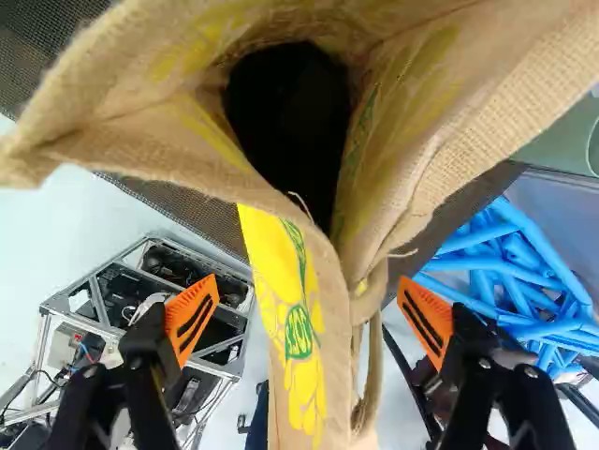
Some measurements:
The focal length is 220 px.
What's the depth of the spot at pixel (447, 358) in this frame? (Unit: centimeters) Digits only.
11.6
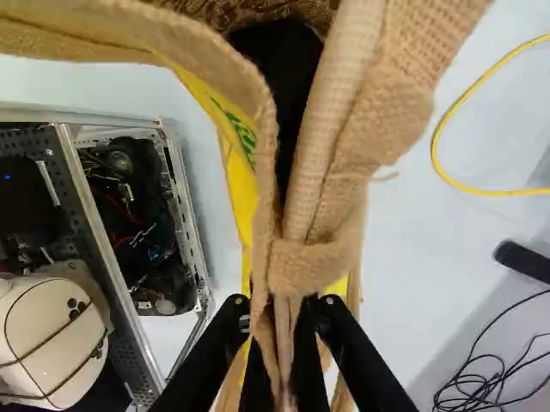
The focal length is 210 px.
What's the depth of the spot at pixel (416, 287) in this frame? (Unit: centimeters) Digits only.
64.0
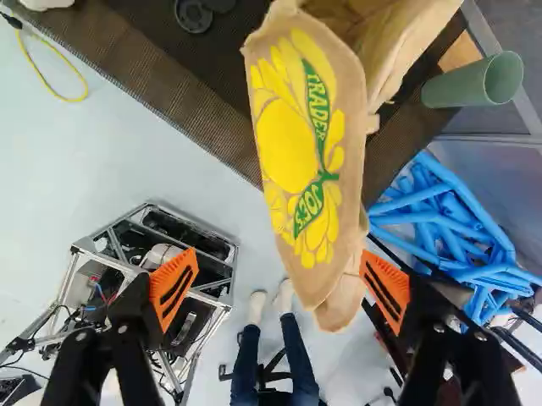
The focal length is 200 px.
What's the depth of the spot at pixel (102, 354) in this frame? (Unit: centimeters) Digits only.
10.2
